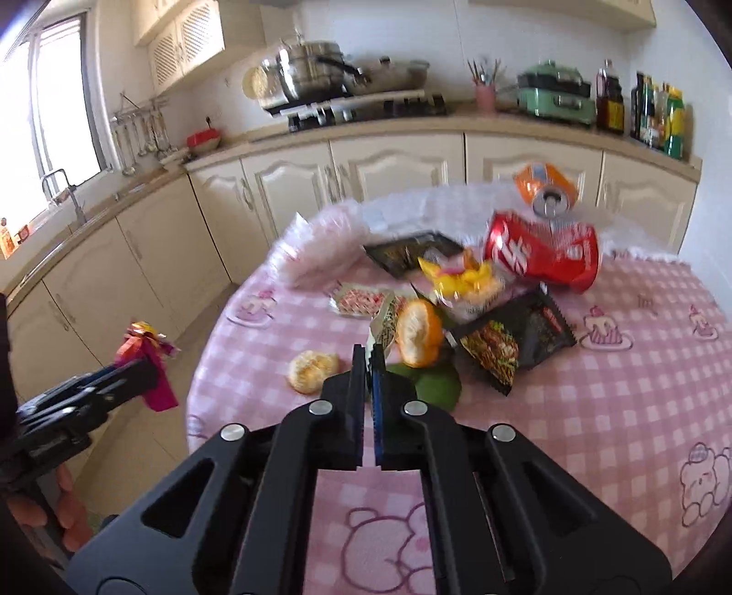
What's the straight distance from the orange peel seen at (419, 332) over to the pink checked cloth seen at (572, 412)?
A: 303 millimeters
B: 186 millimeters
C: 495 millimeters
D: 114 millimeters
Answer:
D: 114 millimeters
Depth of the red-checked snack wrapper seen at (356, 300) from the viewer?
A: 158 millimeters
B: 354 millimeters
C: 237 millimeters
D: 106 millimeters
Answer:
C: 237 millimeters
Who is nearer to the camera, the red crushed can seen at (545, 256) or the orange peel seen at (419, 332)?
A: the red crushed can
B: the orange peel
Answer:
B: the orange peel
